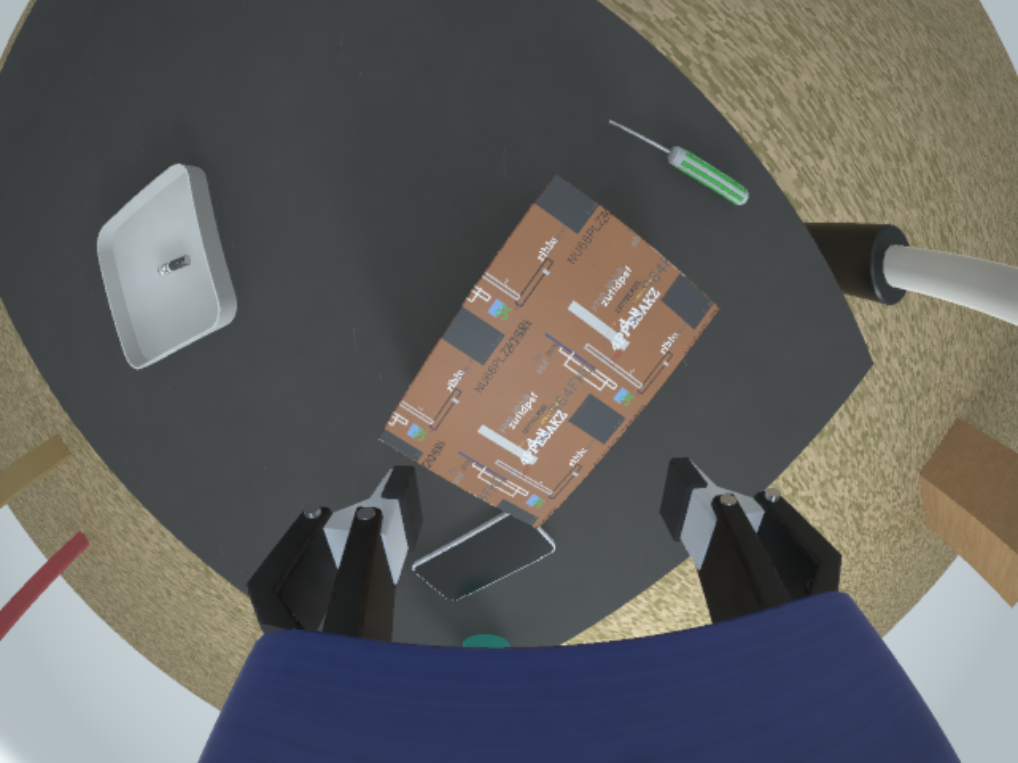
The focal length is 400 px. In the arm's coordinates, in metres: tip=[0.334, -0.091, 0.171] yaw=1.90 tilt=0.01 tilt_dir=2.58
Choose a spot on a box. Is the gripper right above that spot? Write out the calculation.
Box: pixel (549, 356)
Going straight down, the gripper lands at: (525, 375)
Offset right in the image ≈ 0.013 m
Offset up in the image ≈ 0.010 m
Image right, in the arm's axes = (cos(yaw), sin(yaw)) = (cos(1.90), sin(1.90)) = (-0.323, 0.946)
Image up, in the arm's axes = (-sin(yaw), cos(yaw)) = (-0.946, -0.323)
Move = offset right × image right + offset up × image up = 0.013 × (-0.323, 0.946) + 0.010 × (-0.946, -0.323) = (-0.014, 0.009) m
Target = tip + move = (0.334, -0.091) + (-0.014, 0.009) = (0.320, -0.082) m
Length of the move = √((-0.014)² + 0.009²) = 0.017 m
Lined up (within 0.02 m)? 0.017 < 0.02, so yes
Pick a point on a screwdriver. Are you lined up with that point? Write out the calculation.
Screwdriver: pixel (699, 170)
Going straight down, the gripper lands at: (525, 375)
Offset right in the image ≈ 0.144 m
Offset up in the image ≈ 0.142 m
Image right, in the arm's axes = (cos(yaw), sin(yaw)) = (cos(1.90), sin(1.90)) = (-0.323, 0.946)
Image up, in the arm's axes = (-sin(yaw), cos(yaw)) = (-0.946, -0.323)
Move = offset right × image right + offset up × image up = 0.144 × (-0.323, 0.946) + 0.142 × (-0.946, -0.323) = (-0.181, 0.090) m
Target = tip + move = (0.334, -0.091) + (-0.181, 0.090) = (0.153, -0.001) m
Length of the move = √((-0.181)² + 0.090²) = 0.202 m
Lined up (within 0.02 m)? 0.202 ≥ 0.02, so no
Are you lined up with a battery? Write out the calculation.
Battery: pixel (174, 264)
Going straight down, the gripper lands at: (525, 375)
Offset right in the image ≈ -0.328 m
Offset up in the image ≈ 0.091 m
Image right, in the arm's axes = (cos(yaw), sin(yaw)) = (cos(1.90), sin(1.90)) = (-0.323, 0.946)
Image up, in the arm's axes = (-sin(yaw), cos(yaw)) = (-0.946, -0.323)
Move = offset right × image right + offset up × image up = -0.328 × (-0.323, 0.946) + 0.091 × (-0.946, -0.323) = (0.020, -0.340) m
Target = tip + move = (0.334, -0.091) + (0.020, -0.340) = (0.354, -0.431) m
Length of the move = √(0.020² + (-0.340)²) = 0.341 m
Lined up (within 0.02 m)? 0.341 ≥ 0.02, so no
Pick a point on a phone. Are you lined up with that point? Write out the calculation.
Phone: pixel (484, 557)
Going straight down, the gripper lands at: (525, 375)
Offset right in the image ≈ -0.037 m
Offset up in the image ≈ -0.226 m
Image right, in the arm's axes = (cos(yaw), sin(yaw)) = (cos(1.90), sin(1.90)) = (-0.323, 0.946)
Image up, in the arm's axes = (-sin(yaw), cos(yaw)) = (-0.946, -0.323)
Move = offset right × image right + offset up × image up = -0.037 × (-0.323, 0.946) + (-0.226) × (-0.946, -0.323) = (0.226, 0.038) m
Target = tip + move = (0.334, -0.091) + (0.226, 0.038) = (0.560, -0.053) m
Length of the move = √(0.226² + 0.038²) = 0.229 m
Lined up (within 0.02 m)? 0.229 ≥ 0.02, so no
